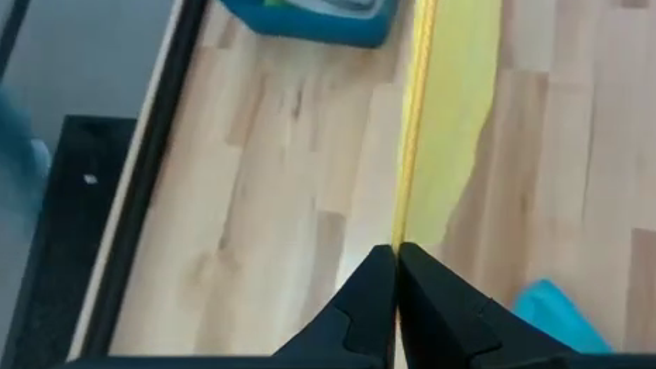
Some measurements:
What is the true 3D distance from the surface at (579, 259) to the surface at (217, 19) in meters? Answer in a sentence.
I get 0.465 metres.

Checking: how far is the surface at (217, 19) from my camera right now in meters? Tell me briefly.
Roughly 0.541 metres from the viewpoint.

Pick the farther one: the surface at (133, 61) or the surface at (370, 145). Answer in a sentence.
The surface at (133, 61) is more distant.

If I'm looking through this camera, how far away is the surface at (40, 110) in meters? Tell me briefly.
Maybe 1.659 metres.

Is the surface at (151, 120) less than 0.25 metres out from the lens? True or false?
false

Depth to the surface at (175, 210), please. Answer in meters. Tell me briefly.
0.503 metres.

distance from camera to the surface at (579, 259) in meters? Tell me briefly.
0.400 metres.

dist the surface at (133, 61) to the surface at (370, 145) in meters? Tell me briefly.
roughly 1.407 metres

